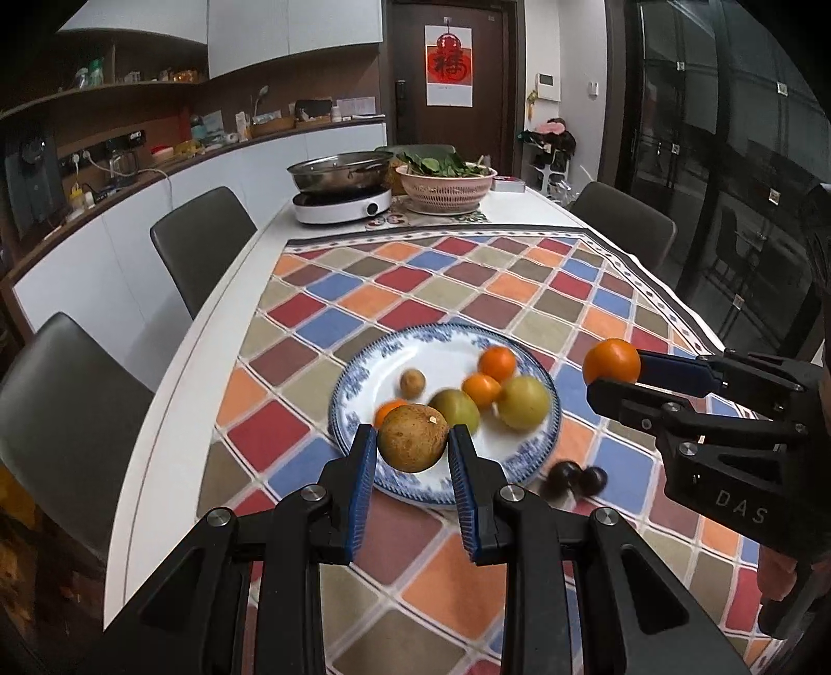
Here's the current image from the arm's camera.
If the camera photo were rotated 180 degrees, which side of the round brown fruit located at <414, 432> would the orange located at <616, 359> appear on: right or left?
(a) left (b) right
(a) left
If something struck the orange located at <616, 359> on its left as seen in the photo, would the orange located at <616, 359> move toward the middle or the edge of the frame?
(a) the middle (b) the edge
(b) the edge
